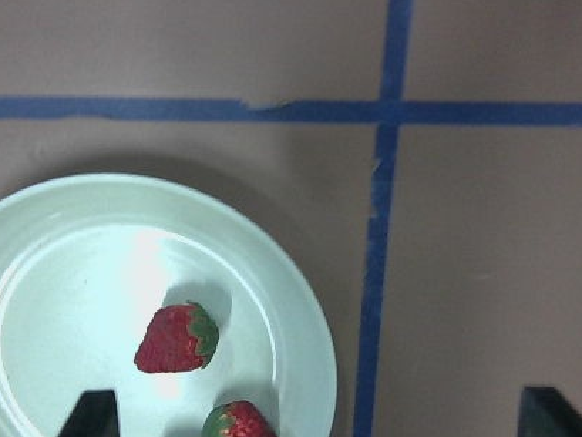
If I'm looking through this camera, how far away is the spot at <201, 148> (inches)? No need to be exact. Reply in plain English.
I'd estimate 12 inches.

What's the distance to the spot at <345, 209> from the camera position (inches)? No need to be exact. Reply in plain English.
12 inches.

Depth estimate for the spot at <172, 170>, please. Use inches. No need to be exact. Reply in plain English.
I'd estimate 12 inches.

Please give distance of the spot at <345, 209> from the spot at <20, 199>. Use inches. No need to be exact. Reply in plain English.
Estimated: 6 inches.

How far does the camera sit from the spot at <296, 150> (inches)? No need to be exact. Reply in plain English.
It's roughly 12 inches from the lens.

Next, the distance between the spot at <548, 222> and the spot at <296, 150>. Use inches. No need to be exact. Reply in plain English.
Looks like 5 inches.

